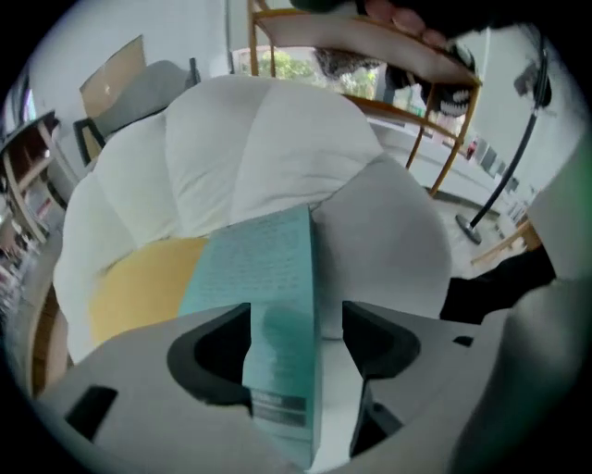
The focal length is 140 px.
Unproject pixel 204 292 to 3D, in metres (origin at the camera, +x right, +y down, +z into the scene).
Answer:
(-0.106, 0.065, 0.138)

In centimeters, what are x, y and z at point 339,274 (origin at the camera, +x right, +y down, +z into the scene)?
(5.4, 4.7, 16.2)

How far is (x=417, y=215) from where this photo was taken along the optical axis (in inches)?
5.62

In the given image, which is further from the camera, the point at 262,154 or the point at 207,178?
the point at 207,178

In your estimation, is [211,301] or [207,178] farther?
[207,178]

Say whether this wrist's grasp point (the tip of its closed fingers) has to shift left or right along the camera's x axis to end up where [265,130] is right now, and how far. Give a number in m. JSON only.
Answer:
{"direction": "left", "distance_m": 0.059}

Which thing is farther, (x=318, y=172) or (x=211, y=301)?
(x=318, y=172)

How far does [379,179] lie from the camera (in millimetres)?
179

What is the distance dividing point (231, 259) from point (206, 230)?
0.590 feet

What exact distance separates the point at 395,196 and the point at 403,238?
0.060 metres

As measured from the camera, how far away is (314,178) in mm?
196

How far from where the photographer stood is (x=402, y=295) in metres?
0.127

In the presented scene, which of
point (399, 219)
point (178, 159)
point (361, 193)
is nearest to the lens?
point (399, 219)

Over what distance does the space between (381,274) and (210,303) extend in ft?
0.648

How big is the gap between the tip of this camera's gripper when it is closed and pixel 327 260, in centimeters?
7.5

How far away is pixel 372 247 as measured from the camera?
156 mm

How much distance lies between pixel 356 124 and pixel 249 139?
181 millimetres

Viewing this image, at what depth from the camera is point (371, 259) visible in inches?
6.01

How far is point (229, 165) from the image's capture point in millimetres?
227

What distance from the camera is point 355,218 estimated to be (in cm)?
17.6

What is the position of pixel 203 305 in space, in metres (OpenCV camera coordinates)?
(-0.107, 0.080, 0.133)

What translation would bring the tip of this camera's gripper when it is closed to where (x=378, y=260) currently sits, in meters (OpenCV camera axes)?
(0.091, -0.024, 0.039)

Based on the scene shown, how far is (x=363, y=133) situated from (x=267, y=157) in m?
0.159

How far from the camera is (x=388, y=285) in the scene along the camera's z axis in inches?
5.39

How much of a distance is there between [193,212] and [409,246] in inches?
15.12

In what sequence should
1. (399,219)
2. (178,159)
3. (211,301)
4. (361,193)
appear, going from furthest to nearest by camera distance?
(178,159)
(361,193)
(399,219)
(211,301)

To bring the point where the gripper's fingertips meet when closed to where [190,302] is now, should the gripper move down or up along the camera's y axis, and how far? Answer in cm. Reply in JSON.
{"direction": "down", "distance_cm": 2.8}
